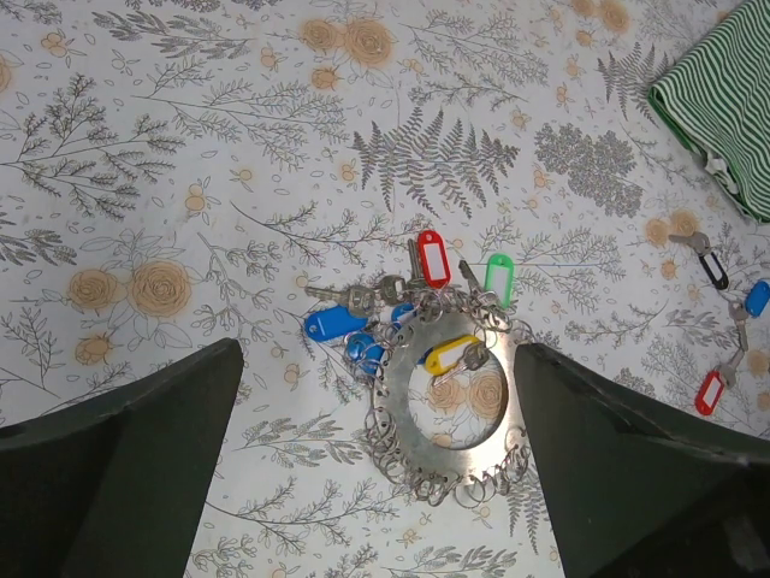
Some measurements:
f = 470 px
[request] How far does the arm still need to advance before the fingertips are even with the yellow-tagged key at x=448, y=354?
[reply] 118 mm.
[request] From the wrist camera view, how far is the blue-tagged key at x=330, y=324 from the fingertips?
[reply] 198 mm.
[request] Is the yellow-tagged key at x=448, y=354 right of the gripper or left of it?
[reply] Right.
